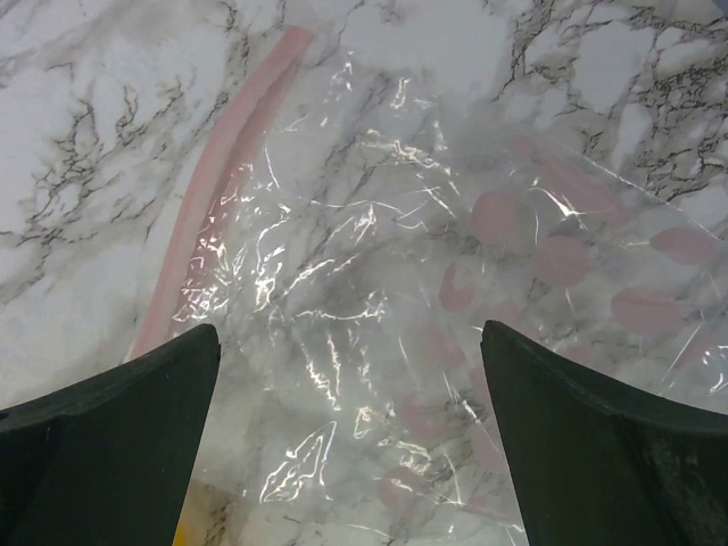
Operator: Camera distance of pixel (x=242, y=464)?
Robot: 26.3 cm
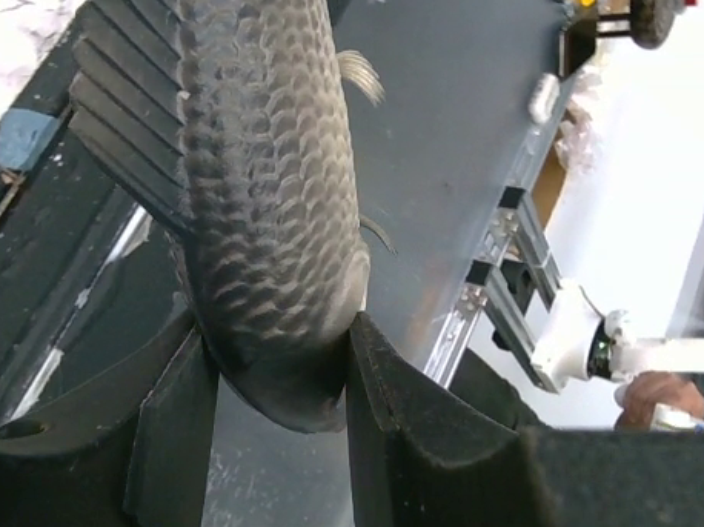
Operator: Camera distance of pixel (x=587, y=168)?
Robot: 250.8 cm
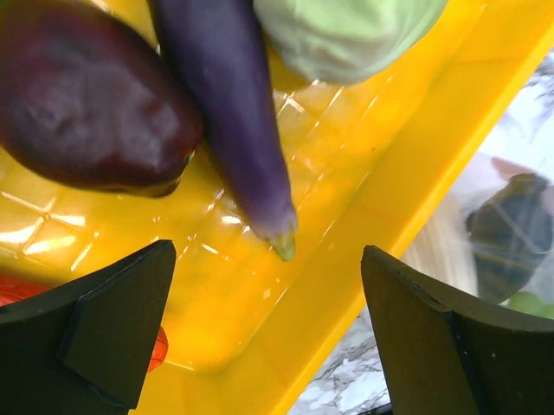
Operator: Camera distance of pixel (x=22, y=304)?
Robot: 8.0 cm
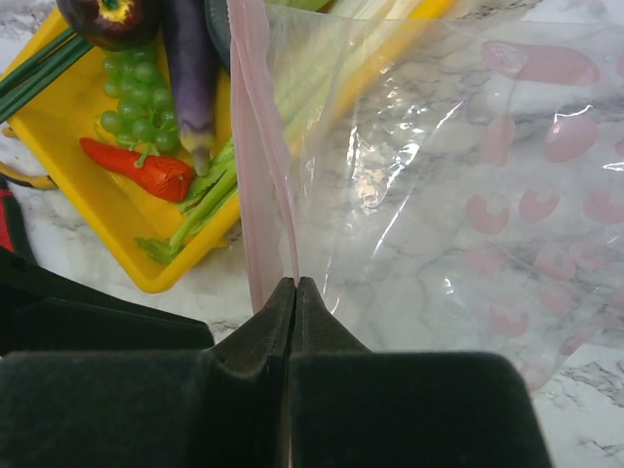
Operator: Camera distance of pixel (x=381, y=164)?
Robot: 32.9 cm
